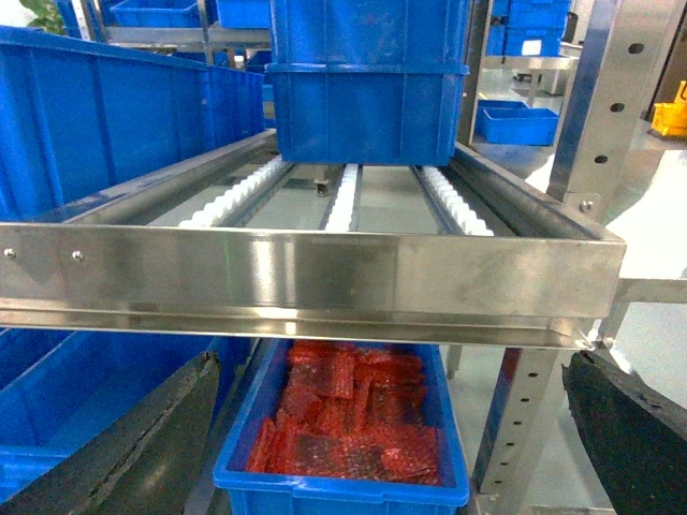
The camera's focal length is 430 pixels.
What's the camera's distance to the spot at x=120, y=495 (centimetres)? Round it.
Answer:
6cm
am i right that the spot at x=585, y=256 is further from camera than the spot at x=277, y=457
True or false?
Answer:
false
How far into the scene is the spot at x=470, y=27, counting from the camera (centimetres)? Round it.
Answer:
92cm
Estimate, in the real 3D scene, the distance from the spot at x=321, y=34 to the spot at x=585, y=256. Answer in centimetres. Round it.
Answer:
59cm
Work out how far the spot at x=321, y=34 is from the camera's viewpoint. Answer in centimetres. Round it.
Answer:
71cm
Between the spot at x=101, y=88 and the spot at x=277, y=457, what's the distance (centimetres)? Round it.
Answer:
57cm
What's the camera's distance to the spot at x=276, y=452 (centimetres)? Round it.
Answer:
69cm
